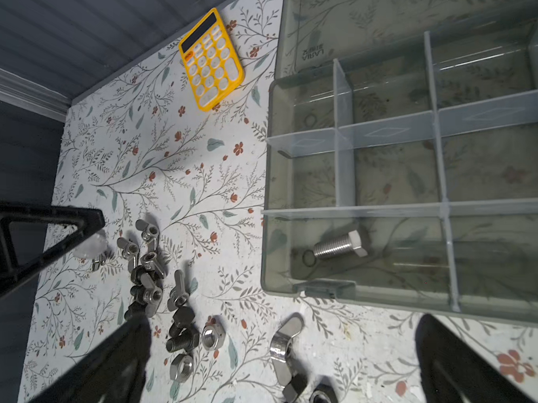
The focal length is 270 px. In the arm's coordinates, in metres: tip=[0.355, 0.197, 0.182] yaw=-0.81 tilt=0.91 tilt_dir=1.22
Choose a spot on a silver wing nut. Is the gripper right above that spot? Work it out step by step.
Silver wing nut: pixel (286, 345)
Where the gripper would land: (364, 296)
Gap right in the picture ~ -0.083 m
Gap up in the picture ~ -0.044 m
Picture right, in the arm's axes = (cos(yaw), sin(yaw)) = (cos(-0.81), sin(-0.81)) = (0.689, -0.724)
Picture up, in the arm's axes = (-sin(yaw), cos(yaw)) = (0.724, 0.689)
Move = gap right * picture right + gap up * picture up = -0.083 * (0.689, -0.724) + (-0.044) * (0.724, 0.689) = (-0.089, 0.030) m
Goal = tip + move = (0.355, 0.197) + (-0.089, 0.030) = (0.266, 0.227) m
Distance to move = sqrt((-0.089)**2 + 0.030**2) = 0.094 m
Lined up (within 0.02 m)? 0.094 >= 0.02, so no
